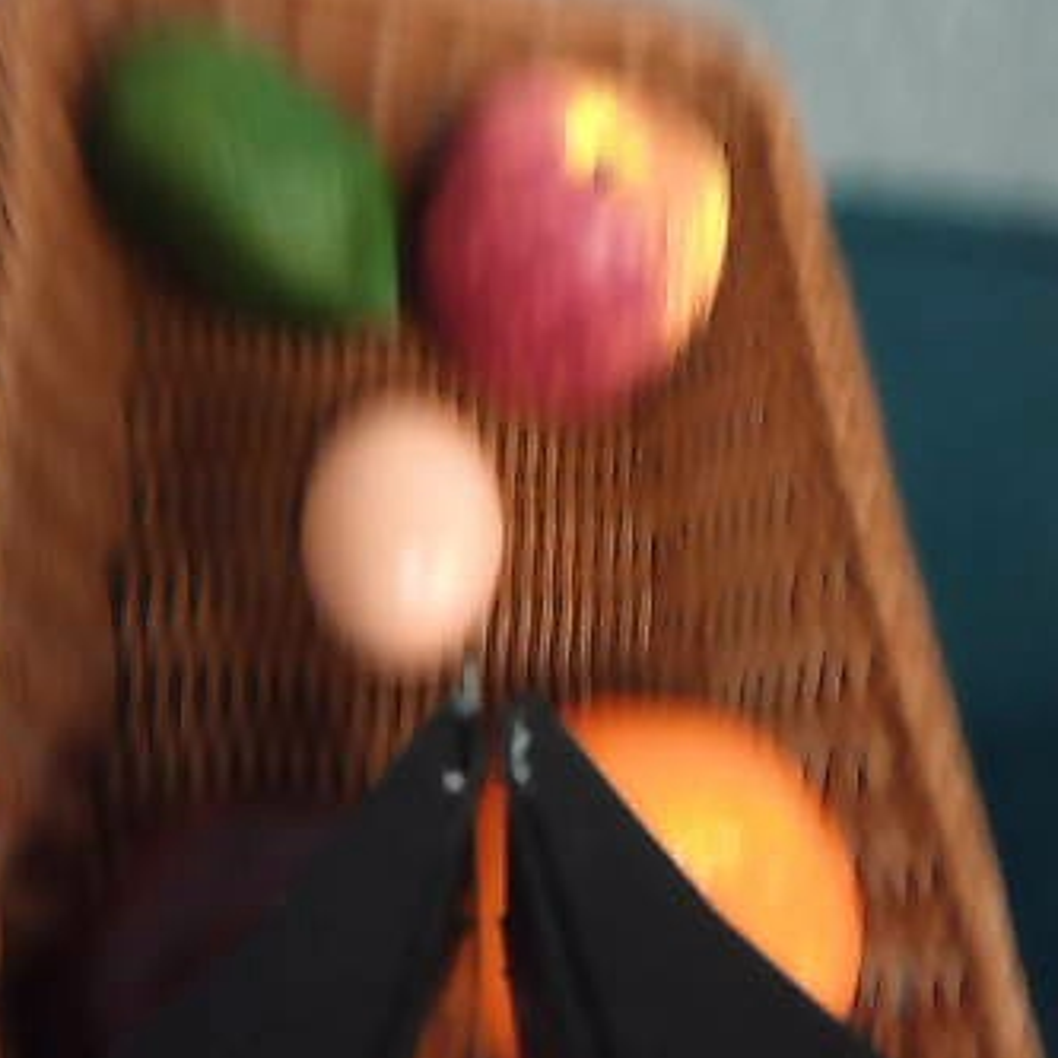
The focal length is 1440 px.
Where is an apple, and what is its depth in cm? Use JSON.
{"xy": [579, 198], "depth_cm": 30.6}
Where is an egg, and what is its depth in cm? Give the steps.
Location: (405, 516)
Edge pixels: (303, 535), (503, 535)
Span in the image = 503 - 303 = 200 px
Actual span ≈ 4.2 cm
Depth = focal length × actual span / span in the image = 1440 × 4.2 / 200 = 30.2 cm
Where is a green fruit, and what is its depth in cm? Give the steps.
Location: (227, 166)
Edge pixels: (109, 73), (398, 297)
Span in the image = √((398 - 109)² + (297 - 73)²) = 366 px
Actual span ≈ 7.9 cm
Depth = focal length × actual span / span in the image = 1440 × 7.9 / 366 = 31.1 cm
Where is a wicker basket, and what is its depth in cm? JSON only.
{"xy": [122, 659], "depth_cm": 30.0}
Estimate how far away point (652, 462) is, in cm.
36.2
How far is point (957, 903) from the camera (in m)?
0.28
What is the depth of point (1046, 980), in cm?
34.1
